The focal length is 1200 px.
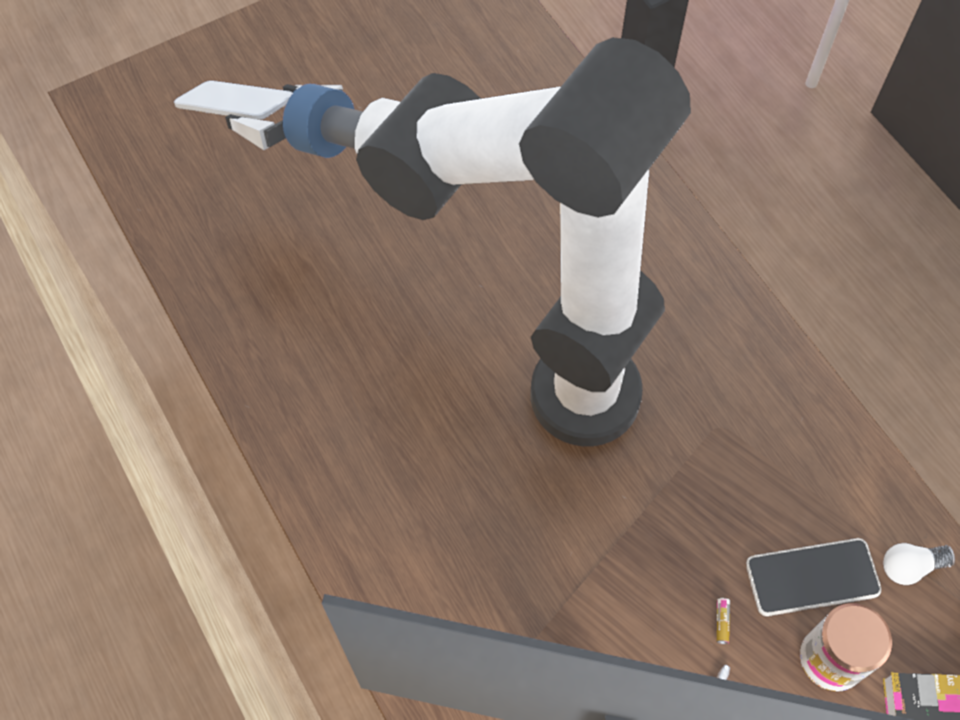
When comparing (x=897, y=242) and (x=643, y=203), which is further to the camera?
(x=897, y=242)

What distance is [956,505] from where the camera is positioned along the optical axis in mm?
2421

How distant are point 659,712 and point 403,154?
0.596m

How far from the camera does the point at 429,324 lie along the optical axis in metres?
1.585

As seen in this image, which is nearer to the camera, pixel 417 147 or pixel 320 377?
pixel 417 147

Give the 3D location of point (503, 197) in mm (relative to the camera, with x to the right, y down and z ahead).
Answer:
(33, -226, 1673)

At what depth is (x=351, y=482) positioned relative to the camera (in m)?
1.487

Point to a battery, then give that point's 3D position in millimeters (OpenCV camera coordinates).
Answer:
(723, 621), at (282, 303, 1392)

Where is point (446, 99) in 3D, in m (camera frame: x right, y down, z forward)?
(-0.035, -0.273, 1.259)

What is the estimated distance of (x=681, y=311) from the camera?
159.2cm

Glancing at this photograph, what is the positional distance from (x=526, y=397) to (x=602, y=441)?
0.116 metres

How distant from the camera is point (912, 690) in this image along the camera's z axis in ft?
4.393

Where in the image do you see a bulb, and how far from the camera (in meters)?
[915, 561], 1.389 meters

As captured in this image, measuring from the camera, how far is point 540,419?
1.505 metres

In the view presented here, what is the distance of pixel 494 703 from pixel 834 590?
1.569 ft

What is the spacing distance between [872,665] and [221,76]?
1.197 m

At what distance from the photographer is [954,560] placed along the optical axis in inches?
55.28

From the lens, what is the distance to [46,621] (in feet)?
7.624

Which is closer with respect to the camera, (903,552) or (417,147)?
(417,147)
